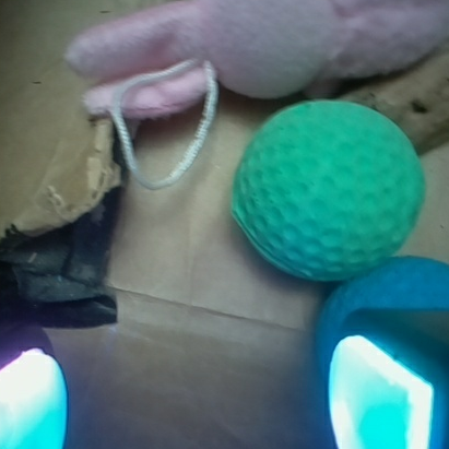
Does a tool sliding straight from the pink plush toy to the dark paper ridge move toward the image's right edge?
no
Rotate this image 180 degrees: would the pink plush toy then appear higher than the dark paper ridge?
no
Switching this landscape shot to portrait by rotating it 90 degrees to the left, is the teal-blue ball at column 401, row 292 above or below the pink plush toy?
above
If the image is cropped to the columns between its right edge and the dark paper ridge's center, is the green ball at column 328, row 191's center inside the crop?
yes
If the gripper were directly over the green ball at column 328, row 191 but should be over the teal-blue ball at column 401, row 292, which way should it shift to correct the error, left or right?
right
